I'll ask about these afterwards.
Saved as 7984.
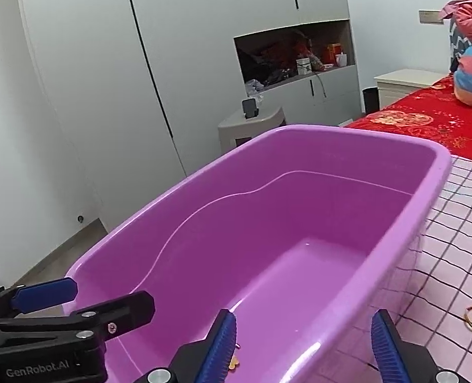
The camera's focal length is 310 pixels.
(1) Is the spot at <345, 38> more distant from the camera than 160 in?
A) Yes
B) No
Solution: B) No
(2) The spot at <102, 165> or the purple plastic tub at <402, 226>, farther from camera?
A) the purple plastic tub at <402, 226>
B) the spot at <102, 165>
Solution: B) the spot at <102, 165>
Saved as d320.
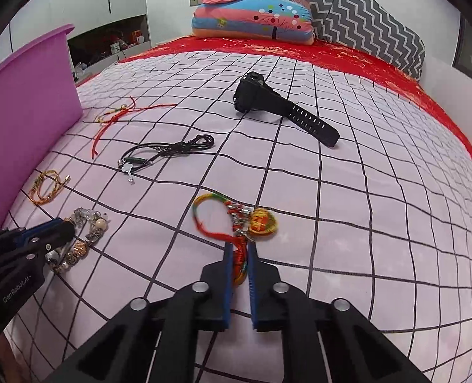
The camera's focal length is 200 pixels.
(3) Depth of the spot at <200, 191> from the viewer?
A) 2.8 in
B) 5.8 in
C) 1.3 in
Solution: B) 5.8 in
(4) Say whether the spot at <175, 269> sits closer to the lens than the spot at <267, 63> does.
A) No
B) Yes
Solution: B) Yes
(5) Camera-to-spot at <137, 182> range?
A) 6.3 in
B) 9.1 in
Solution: A) 6.3 in
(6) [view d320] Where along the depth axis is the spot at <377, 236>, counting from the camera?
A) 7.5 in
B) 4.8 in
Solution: B) 4.8 in
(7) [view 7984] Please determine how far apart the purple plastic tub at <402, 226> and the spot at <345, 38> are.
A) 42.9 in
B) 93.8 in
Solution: B) 93.8 in
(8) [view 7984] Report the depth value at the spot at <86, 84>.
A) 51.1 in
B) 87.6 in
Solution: A) 51.1 in
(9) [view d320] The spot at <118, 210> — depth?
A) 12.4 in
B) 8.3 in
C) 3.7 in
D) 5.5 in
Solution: D) 5.5 in
